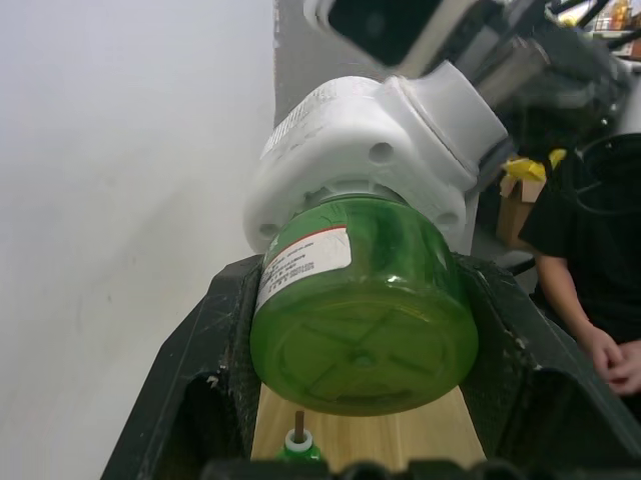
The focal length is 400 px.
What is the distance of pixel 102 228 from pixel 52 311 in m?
0.06

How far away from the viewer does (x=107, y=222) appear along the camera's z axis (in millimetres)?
258

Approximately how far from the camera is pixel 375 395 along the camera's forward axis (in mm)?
81

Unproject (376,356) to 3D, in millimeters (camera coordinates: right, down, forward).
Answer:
(11, 23, 75)

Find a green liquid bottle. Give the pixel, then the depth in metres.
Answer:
[362, 304], 0.069 metres

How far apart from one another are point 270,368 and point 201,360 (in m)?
0.02

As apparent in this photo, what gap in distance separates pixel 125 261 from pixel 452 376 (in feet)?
0.85

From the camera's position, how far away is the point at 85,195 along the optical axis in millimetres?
237

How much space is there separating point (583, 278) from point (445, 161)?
1.00 meters

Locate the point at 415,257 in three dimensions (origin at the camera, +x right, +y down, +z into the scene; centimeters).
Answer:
(1.8, 0.4, 7.3)

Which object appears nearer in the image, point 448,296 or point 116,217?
point 448,296

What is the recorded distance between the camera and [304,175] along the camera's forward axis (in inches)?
3.89

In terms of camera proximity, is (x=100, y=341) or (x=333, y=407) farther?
(x=100, y=341)

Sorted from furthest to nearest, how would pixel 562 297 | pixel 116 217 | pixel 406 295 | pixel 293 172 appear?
pixel 562 297 > pixel 116 217 > pixel 293 172 > pixel 406 295

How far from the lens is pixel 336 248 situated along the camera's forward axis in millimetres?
74

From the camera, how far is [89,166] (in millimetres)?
241

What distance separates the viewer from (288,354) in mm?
75

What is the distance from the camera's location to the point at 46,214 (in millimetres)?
209
